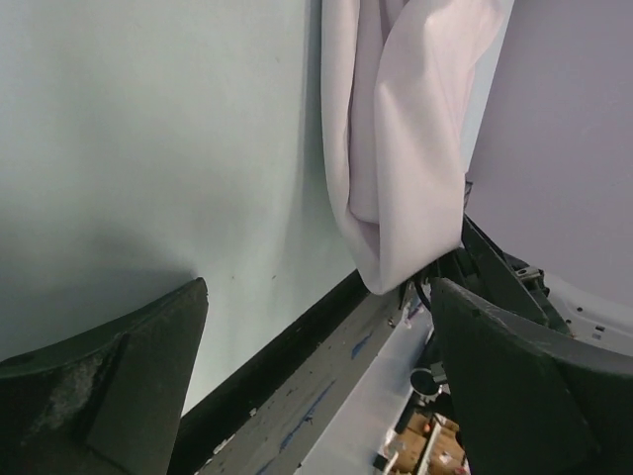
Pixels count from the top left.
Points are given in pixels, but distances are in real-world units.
**Say how far pixel x=535, y=243 is from pixel x=336, y=149. A rough figure will do. Spell it out.**
Seventy-one centimetres.

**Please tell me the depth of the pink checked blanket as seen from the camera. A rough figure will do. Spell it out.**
No pink checked blanket in this image.

**Give the pixel coordinates of a white cloth.**
x=406, y=148

**distance pixel x=28, y=361 and pixel x=240, y=418
A rough figure will do. Spell it out.**
Sixteen centimetres.

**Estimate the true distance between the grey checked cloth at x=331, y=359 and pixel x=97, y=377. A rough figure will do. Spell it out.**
No grey checked cloth visible.

